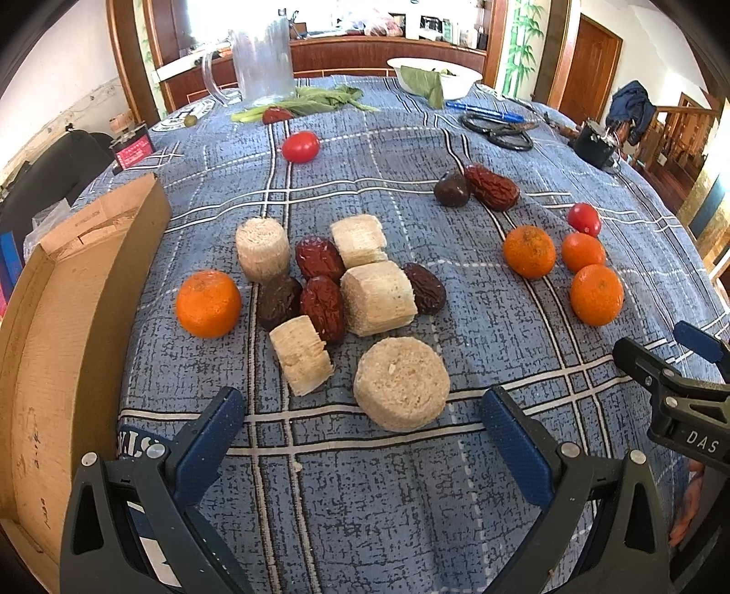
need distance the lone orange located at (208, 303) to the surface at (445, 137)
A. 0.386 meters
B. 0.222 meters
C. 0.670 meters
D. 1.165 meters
B
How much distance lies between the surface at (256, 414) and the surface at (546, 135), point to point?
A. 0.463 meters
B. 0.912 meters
A
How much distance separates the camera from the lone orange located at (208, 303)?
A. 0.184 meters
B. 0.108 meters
B
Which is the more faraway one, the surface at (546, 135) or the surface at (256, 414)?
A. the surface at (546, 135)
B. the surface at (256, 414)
A
